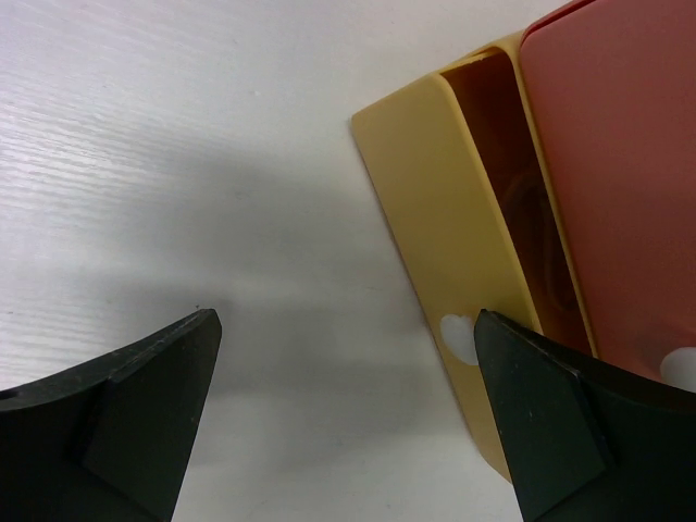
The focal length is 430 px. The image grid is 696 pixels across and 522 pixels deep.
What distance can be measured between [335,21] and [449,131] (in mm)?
81

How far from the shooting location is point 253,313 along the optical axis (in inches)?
6.74

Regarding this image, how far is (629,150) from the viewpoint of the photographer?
0.318 feet

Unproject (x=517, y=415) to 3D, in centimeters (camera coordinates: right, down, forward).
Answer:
(4.5, 4.1, 11.1)

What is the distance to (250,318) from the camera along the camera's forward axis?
0.560 feet

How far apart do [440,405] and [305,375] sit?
0.074m

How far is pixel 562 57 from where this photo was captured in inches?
3.92

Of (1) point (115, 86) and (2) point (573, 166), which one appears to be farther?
(1) point (115, 86)

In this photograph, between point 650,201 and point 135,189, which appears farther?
point 135,189

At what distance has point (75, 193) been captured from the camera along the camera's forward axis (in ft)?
0.471

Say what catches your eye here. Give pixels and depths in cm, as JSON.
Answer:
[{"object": "red drawer", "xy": [620, 163], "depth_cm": 10.1}, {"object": "yellow drawer", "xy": [435, 218], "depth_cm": 15.1}]

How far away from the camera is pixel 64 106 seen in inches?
5.48

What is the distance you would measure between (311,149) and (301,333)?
7.5 centimetres

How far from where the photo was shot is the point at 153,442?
0.333 ft

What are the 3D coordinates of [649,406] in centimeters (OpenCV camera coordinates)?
(4.6, 2.2, 6.3)

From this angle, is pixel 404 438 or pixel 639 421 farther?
pixel 404 438

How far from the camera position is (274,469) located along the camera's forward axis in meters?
0.183

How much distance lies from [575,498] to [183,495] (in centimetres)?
14.8
